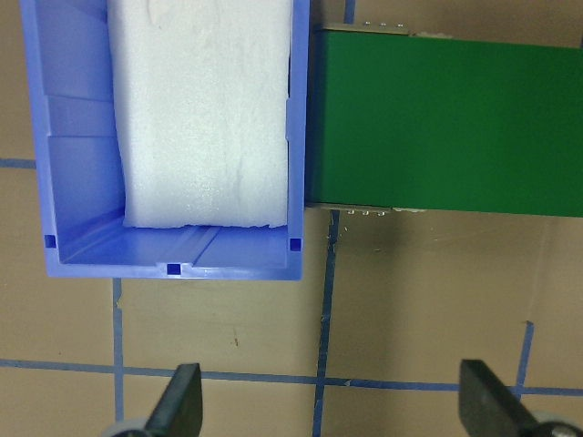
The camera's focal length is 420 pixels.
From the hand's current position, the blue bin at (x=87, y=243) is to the left.
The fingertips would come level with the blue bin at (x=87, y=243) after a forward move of 0.209 meters.
